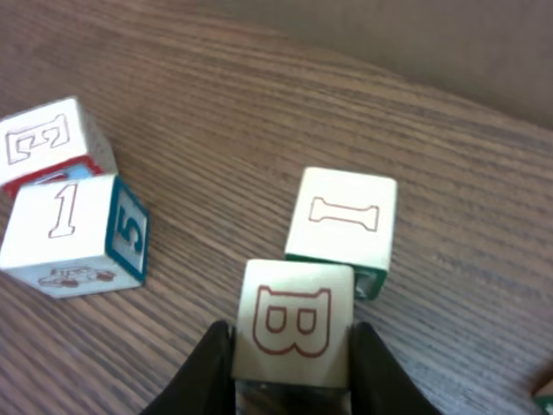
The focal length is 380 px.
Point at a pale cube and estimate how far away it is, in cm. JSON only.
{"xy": [75, 241], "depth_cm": 10.9}
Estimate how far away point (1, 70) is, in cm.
19.6
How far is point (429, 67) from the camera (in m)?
0.183
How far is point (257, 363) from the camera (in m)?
0.087
